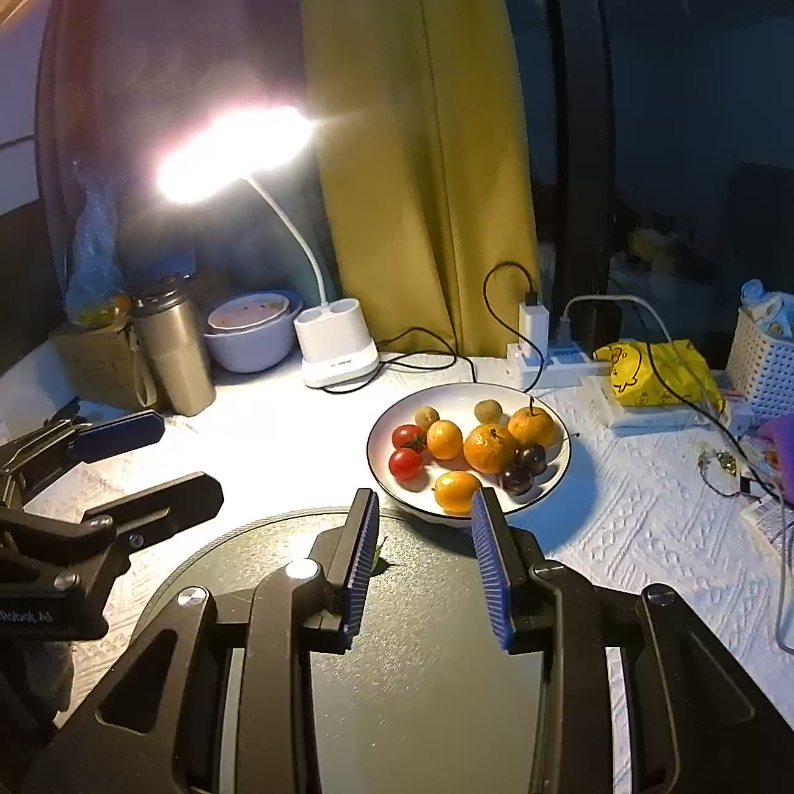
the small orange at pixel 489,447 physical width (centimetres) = 4
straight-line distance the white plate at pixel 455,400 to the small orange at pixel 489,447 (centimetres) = 10
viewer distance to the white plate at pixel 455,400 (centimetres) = 39
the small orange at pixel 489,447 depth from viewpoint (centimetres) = 30
